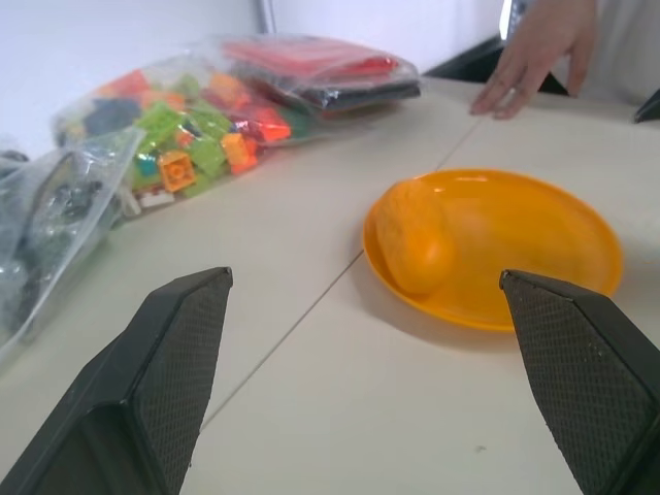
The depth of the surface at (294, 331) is 0.299 meters.
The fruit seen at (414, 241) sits 0.285 meters from the camera.
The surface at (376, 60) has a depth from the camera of 0.553 meters.
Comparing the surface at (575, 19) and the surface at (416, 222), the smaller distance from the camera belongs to the surface at (416, 222).
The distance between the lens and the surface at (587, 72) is 0.534 meters.
